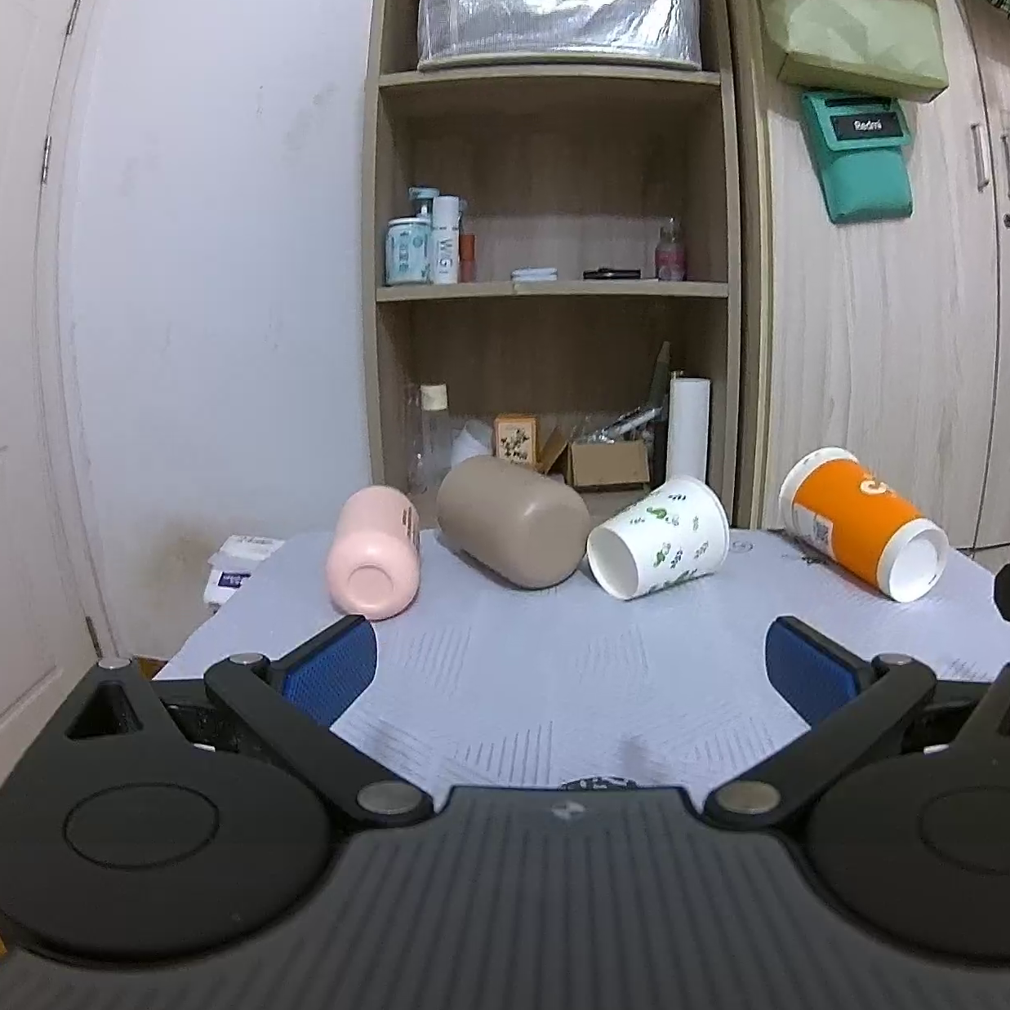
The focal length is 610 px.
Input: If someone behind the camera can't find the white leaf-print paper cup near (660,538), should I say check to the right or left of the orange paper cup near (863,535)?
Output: Left.
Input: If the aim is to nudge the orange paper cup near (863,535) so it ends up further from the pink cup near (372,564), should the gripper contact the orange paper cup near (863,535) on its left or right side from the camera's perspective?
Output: Left.
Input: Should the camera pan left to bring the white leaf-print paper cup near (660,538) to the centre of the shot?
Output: No.
